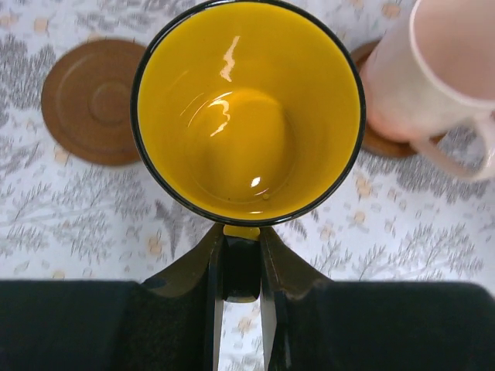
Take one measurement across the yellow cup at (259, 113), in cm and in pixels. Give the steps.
Real span ≈ 8.6 cm
Edge pixels: (131, 111), (364, 115)
Apparent span = √((364 - 131)² + (115 - 111)²) = 233 px
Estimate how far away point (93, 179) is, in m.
0.244
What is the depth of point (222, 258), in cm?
10.3
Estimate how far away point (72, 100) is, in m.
0.242
